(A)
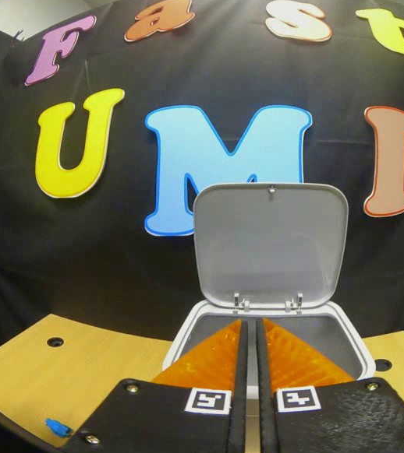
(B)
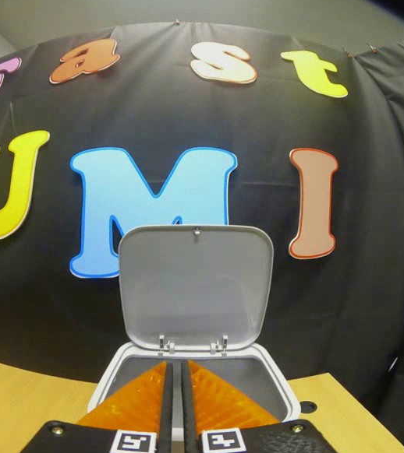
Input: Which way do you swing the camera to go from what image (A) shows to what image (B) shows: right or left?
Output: Right.
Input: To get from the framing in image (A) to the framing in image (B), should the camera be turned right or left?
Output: Right.
